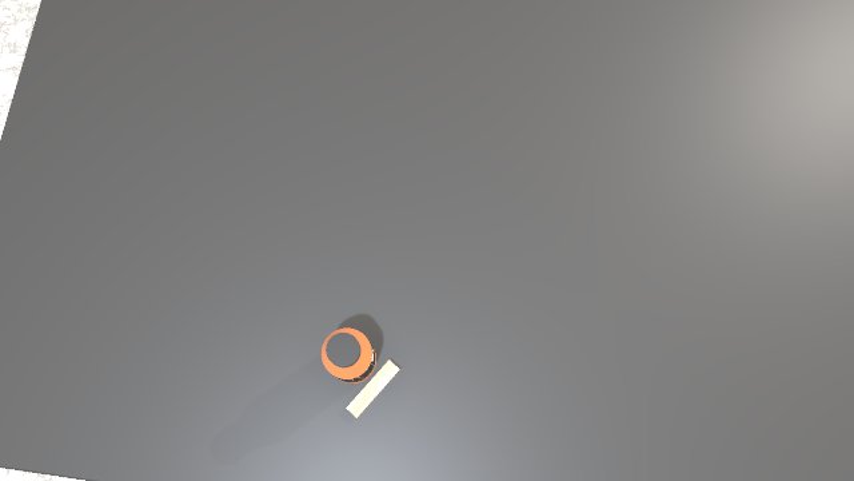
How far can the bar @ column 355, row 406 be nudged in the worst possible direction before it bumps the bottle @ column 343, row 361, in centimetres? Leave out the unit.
0.4
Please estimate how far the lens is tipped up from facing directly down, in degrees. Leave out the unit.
14
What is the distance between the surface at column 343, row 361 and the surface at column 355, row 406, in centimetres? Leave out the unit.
9.6
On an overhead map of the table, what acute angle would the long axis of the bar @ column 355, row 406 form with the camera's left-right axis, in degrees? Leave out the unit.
49
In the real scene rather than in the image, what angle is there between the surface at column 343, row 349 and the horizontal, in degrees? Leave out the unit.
0
